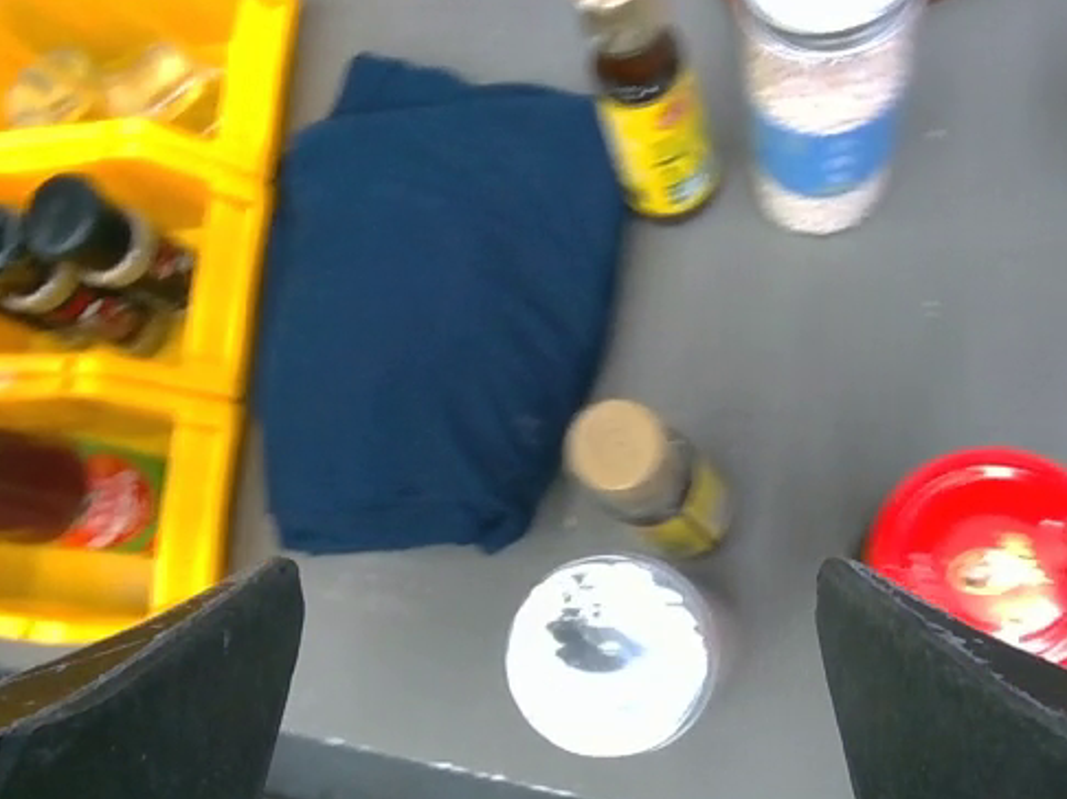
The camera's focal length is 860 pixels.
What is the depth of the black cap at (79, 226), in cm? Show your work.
Real size ≈ 3.6 cm
Edges: (73, 261), (89, 182)
Size in the image = √((89 − 73)² + (261 − 182)²) = 81 px
Distance = focal length × real size / size in the image = 860 × 3.6 / 81 = 38.2 cm
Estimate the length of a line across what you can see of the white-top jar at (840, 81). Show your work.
Real size ≈ 5.8 cm
Edges: (745, 81), (905, 81)
Size in the image = 905 − 745 = 160 px
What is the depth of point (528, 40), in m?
0.465
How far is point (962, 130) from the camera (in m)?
0.397
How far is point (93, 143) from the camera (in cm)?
42.5
